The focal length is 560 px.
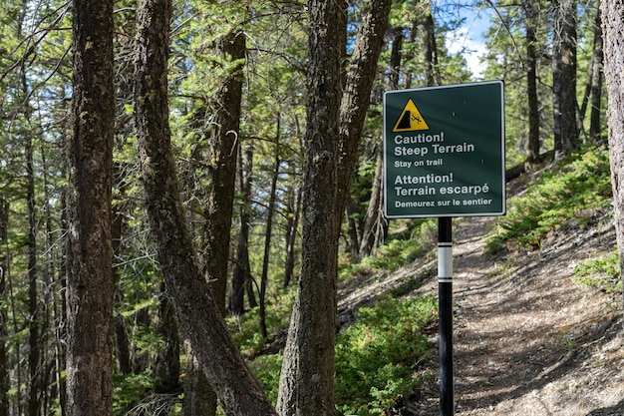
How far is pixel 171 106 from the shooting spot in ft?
26.7

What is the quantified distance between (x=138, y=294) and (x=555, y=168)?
11259 millimetres

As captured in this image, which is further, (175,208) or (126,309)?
(126,309)

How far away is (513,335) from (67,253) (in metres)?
5.99

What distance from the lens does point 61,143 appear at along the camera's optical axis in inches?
320

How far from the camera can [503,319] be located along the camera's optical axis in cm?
854

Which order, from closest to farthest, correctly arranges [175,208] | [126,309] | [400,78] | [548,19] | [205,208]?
[175,208] → [205,208] → [126,309] → [400,78] → [548,19]

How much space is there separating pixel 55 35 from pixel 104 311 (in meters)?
4.13

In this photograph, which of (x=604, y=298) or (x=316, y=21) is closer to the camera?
(x=316, y=21)

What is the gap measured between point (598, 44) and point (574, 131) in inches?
101

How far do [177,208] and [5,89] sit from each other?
14.5ft

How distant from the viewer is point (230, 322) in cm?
1797

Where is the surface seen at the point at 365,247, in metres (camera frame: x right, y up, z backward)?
(1.57, -1.17, -16.58)

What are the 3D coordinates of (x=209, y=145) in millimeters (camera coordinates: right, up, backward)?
(-1336, 821, -7379)

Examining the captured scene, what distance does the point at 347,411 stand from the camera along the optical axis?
7.12 m

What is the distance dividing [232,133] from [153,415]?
375cm

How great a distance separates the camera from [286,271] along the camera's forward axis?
66.5 feet

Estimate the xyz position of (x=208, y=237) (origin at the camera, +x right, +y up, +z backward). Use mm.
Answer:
(-1283, -372, -7016)

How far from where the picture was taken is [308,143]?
537 centimetres

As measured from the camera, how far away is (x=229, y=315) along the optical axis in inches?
754

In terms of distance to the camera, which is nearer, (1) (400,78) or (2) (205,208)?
(2) (205,208)

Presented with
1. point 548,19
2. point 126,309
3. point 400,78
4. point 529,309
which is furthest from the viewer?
point 548,19

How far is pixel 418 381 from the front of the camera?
7168mm
